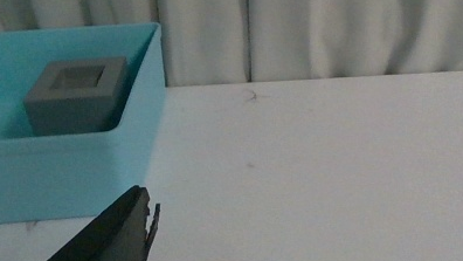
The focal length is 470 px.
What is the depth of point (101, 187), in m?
0.426
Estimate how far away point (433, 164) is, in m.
0.506
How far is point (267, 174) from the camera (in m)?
0.498
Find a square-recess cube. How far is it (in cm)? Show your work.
Location: (76, 97)
Endpoints: (23, 99), (122, 93)
Size in pixels = √((122 - 23)² + (99 - 93)²) = 99 px
Actual size ≈ 9.7 cm
Depth = focal length × actual size / size in pixels = 470 × 9.7 / 99 = 46.1 cm
